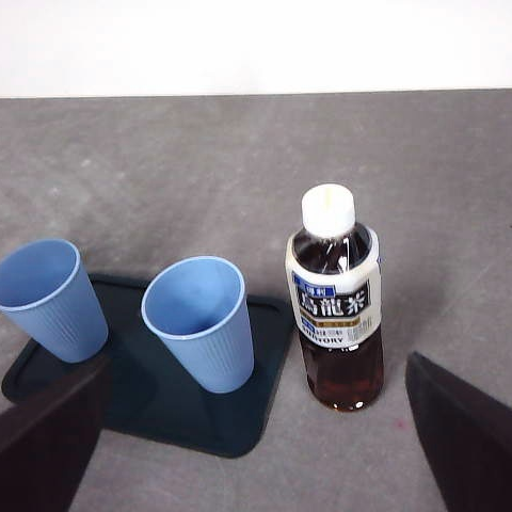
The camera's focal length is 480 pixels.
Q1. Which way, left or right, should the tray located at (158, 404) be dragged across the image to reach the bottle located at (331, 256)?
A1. right

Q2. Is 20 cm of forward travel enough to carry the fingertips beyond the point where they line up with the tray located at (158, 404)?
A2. nope

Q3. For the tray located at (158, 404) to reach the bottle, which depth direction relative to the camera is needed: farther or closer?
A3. closer

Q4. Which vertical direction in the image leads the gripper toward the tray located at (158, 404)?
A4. down

